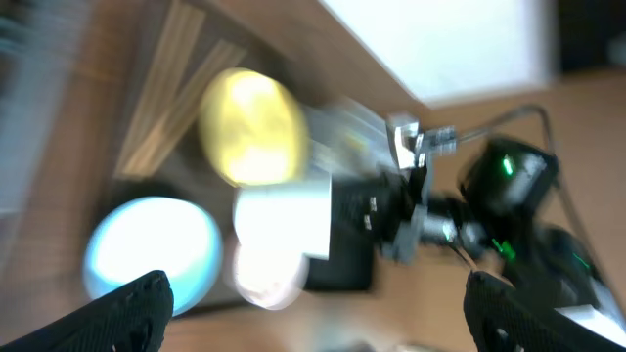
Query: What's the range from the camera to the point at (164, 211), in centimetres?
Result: I'd estimate 34.7 cm.
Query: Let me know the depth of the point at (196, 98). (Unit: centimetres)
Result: About 42.1 cm from the camera.
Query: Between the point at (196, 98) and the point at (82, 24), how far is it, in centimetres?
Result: 13.7 cm
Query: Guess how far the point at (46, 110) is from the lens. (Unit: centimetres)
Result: It's about 29.5 cm away.
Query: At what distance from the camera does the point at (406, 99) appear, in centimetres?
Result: It's 104.5 cm away.
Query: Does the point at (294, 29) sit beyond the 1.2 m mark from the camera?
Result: Nope.
